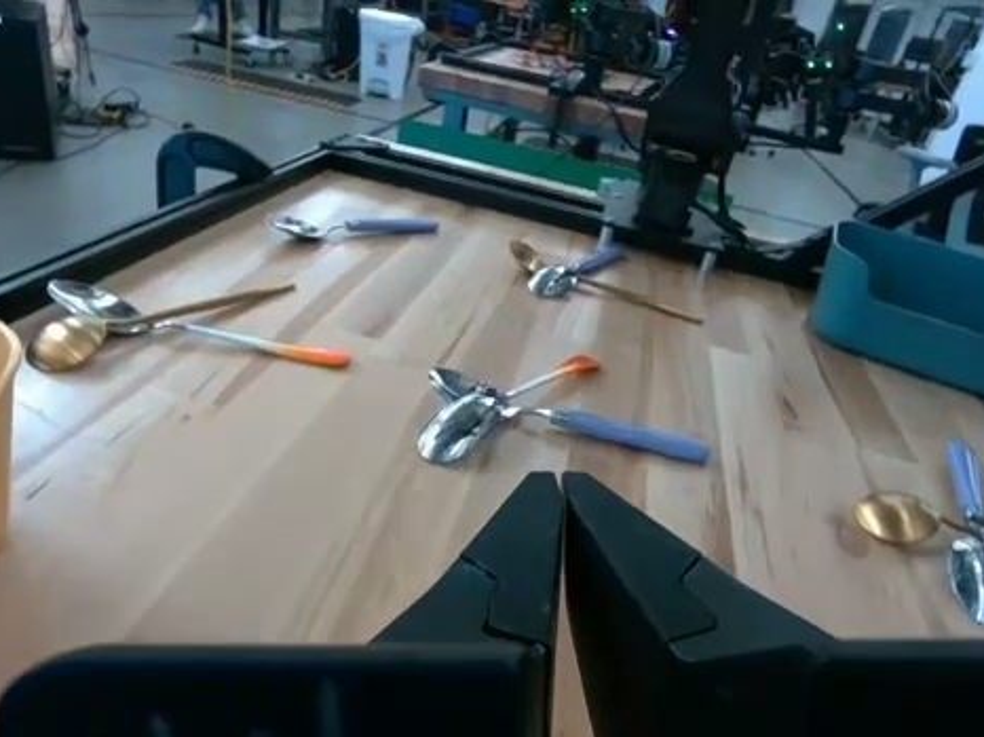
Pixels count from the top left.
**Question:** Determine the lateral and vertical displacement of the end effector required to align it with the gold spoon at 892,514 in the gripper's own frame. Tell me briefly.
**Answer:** Go 0.203 meters to the right and 0.137 meters down.

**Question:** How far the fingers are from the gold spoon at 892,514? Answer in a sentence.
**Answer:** Distance from the claw tips to the gold spoon at 892,514 is estimated at 0.336 meters.

